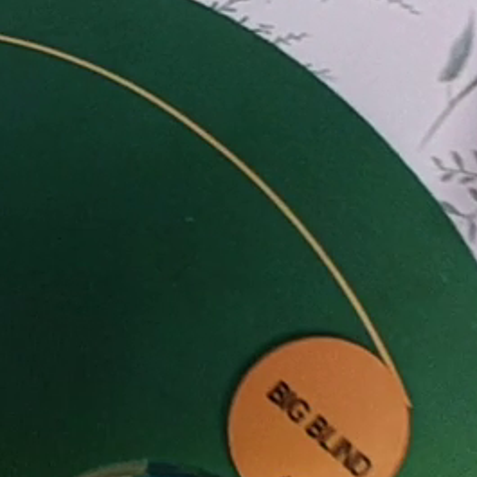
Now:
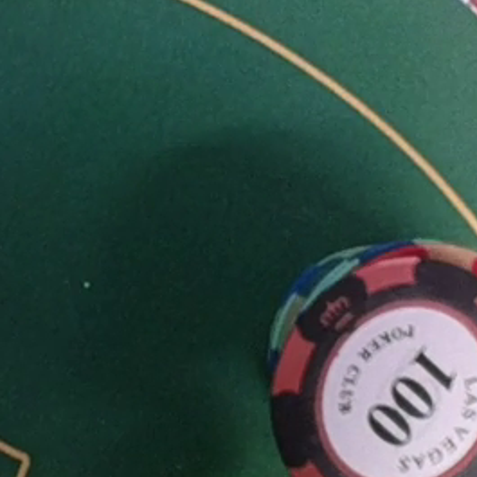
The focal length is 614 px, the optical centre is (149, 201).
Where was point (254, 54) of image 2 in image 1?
[39, 59]
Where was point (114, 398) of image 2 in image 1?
out of view
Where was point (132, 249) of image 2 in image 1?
out of view
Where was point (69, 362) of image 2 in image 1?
out of view
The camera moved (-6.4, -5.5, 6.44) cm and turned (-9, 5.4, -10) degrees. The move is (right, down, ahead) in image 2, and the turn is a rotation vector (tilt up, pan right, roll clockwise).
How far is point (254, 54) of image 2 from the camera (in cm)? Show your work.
Match in image 1: (39, 59)
Lens distortion: small
With the camera's turn undone = (39, 59) rotated by (9, -5.4, 10) degrees = (8, -75)
Disparity in x = 8 - 254 = -246 px
Pixels from centre = 8 - 149 = -141 px
Depth = (focal length * move right - pixels from centre * move ahead) / disparity = (614 * (-6.4) - (-141) * 6.44) / (-246) = (-3929.6 - (-908.04)) / (-246) = -3021.56 / (-246) = 12.3 cm
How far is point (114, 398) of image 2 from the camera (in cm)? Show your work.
Match in image 1: out of view, so can't triangulate
Estimated depth ~ 11.3 cm
